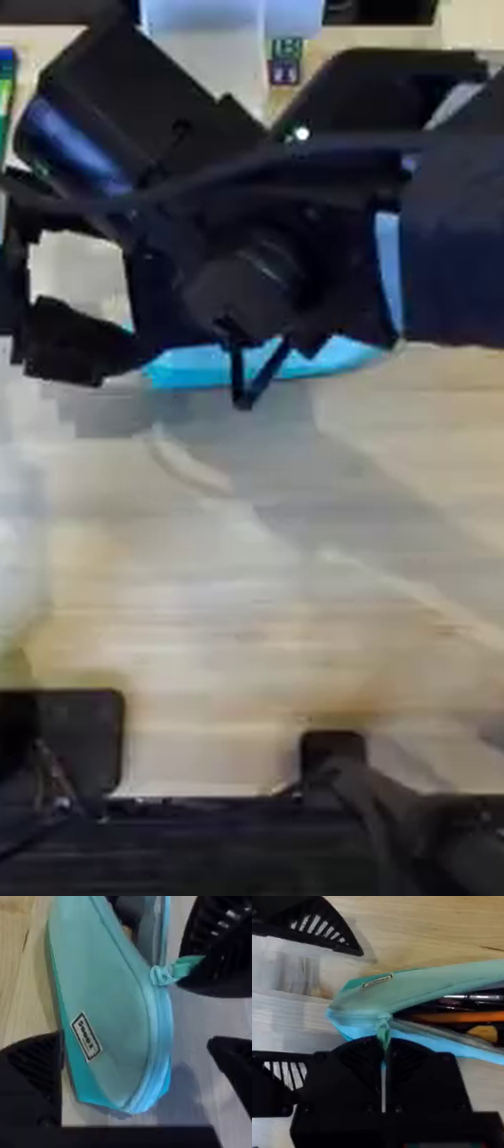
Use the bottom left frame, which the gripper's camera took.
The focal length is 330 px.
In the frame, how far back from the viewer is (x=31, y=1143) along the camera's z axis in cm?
9.5

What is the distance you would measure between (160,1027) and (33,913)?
0.21 m

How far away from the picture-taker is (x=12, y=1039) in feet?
0.87

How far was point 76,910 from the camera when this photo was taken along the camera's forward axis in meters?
0.25

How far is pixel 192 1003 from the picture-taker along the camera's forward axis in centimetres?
33.5

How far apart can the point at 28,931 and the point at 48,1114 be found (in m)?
0.26

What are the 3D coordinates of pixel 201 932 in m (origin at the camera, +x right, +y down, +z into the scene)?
(0.042, -0.052, 0.197)

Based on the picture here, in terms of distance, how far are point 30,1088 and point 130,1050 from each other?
100mm

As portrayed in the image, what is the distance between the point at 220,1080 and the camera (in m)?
0.30

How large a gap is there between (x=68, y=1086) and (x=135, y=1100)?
0.07 m

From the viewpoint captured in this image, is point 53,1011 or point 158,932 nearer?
point 158,932

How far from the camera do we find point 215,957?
184mm

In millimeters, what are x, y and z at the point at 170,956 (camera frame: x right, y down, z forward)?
(45, -69, 357)

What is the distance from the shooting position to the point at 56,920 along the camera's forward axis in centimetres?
27.0

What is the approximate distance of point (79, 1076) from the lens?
0.821 feet

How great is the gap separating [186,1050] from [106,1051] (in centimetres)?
10.5

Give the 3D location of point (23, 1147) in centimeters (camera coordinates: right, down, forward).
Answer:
(-3.0, 3.7, 9.4)

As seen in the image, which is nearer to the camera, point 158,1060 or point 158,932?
point 158,1060

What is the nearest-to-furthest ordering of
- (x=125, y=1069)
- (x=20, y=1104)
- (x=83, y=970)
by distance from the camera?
1. (x=20, y=1104)
2. (x=125, y=1069)
3. (x=83, y=970)

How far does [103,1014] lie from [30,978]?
10.9cm

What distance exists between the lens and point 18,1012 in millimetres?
277

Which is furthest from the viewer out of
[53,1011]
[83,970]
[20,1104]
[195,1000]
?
[195,1000]
